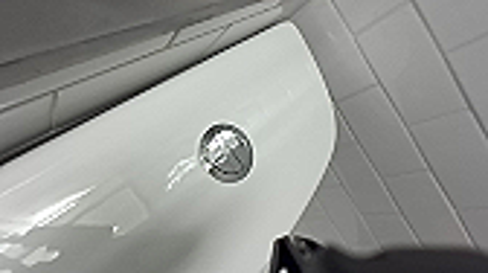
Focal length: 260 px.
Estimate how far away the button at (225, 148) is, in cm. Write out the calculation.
Real span ≈ 5.7 cm
Endpoints: (225, 123), (225, 181)
Apparent span = 181 − 123 = 58 px
Depth = focal length × real span ÷ apparent span = 260 × 5.7 ÷ 58 = 25.6 cm
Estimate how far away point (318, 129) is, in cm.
33.9
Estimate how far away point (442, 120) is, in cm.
34.8
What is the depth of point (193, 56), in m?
0.261
